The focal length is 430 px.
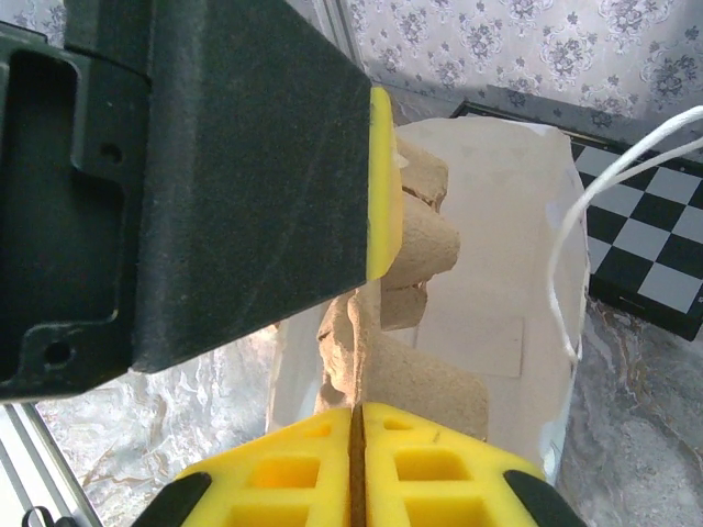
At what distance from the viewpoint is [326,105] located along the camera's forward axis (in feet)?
0.221

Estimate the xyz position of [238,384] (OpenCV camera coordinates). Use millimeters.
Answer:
(-134, 142, 503)

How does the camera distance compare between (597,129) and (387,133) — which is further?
(597,129)

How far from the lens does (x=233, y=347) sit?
1.751ft

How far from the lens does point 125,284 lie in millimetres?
55

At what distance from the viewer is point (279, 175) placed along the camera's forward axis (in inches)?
2.44

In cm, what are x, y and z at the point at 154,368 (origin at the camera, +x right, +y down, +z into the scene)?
(-2.5, 1.3, 5.4)

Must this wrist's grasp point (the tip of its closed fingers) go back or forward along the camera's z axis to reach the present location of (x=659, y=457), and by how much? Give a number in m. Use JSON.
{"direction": "forward", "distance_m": 0.270}

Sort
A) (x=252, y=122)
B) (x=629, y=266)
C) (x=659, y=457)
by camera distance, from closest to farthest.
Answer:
(x=252, y=122)
(x=659, y=457)
(x=629, y=266)

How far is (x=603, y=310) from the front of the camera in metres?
0.441

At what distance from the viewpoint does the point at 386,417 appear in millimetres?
83

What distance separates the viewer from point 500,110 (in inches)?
23.02

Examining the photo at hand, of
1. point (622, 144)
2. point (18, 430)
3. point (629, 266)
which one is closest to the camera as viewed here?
point (629, 266)

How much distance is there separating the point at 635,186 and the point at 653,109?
0.363ft

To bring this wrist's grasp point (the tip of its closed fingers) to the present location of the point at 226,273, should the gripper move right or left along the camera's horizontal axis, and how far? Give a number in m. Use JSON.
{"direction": "left", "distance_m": 0.018}

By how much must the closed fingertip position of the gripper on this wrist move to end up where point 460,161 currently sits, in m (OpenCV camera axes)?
(0.068, -0.101, 0.180)

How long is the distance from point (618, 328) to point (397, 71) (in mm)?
530

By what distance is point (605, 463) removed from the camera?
0.371m

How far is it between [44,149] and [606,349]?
0.479 metres

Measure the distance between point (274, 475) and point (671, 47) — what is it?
56.7cm

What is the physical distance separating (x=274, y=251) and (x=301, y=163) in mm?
14

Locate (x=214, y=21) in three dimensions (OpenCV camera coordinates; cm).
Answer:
(-1.8, -3.1, 5.5)

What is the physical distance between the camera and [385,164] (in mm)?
76

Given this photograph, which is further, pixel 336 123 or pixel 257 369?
pixel 257 369

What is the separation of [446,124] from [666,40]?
0.349 metres

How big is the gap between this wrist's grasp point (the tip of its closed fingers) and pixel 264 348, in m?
0.446

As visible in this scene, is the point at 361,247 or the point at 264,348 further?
the point at 264,348
